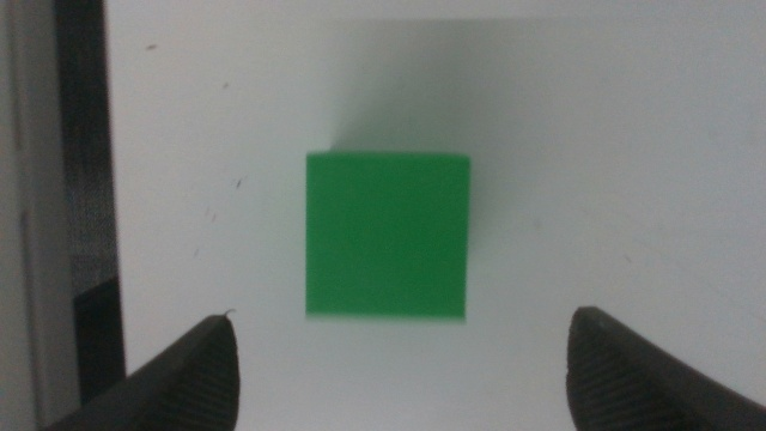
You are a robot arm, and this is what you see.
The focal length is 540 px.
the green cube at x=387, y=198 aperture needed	47 mm.
